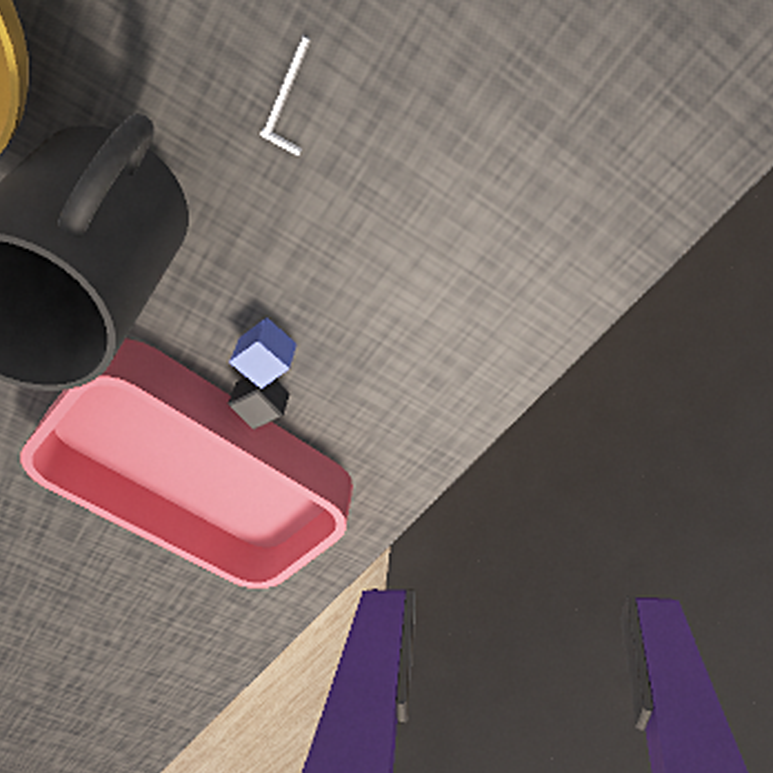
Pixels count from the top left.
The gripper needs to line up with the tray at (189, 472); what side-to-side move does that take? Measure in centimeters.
Around 19.1 centimeters left.
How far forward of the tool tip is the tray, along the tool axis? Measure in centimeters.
26.3 centimeters more.
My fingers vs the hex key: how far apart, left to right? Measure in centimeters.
Probably 9.4 centimeters left.
